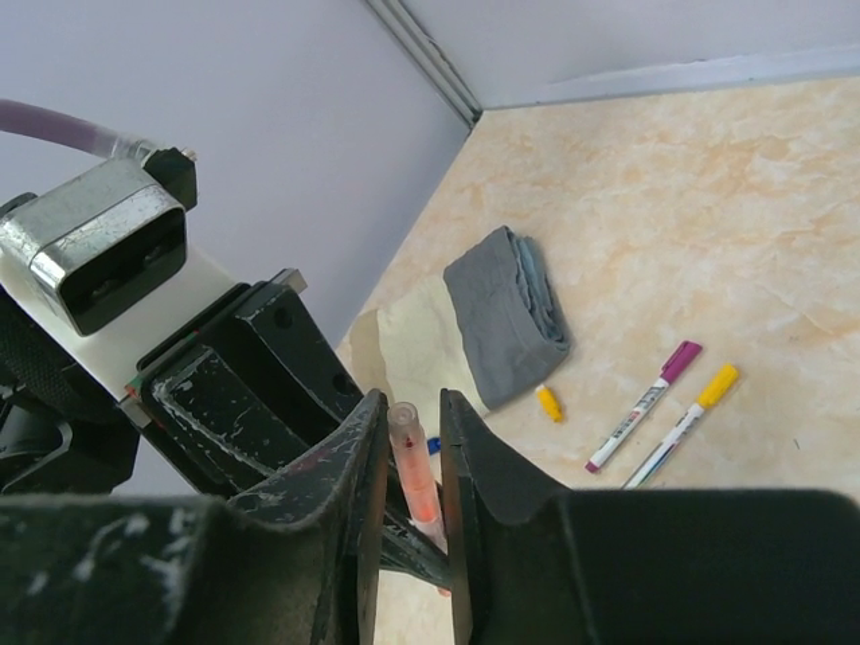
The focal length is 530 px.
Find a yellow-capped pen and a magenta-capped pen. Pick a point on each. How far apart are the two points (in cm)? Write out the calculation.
Yellow-capped pen: pixel (723, 379), depth ≈ 40.8 cm
Magenta-capped pen: pixel (688, 350), depth ≈ 43.8 cm
Difference across the image ≈ 2.5 cm
Depth difference = 43.8 - 40.8 = 3.0 cm
Total distance = √(difference across the image² + depth difference²) = √(2.5² + 3.0²) = 3.9 cm
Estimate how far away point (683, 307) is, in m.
0.470
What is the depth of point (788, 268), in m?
0.427
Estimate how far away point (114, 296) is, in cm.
16.0
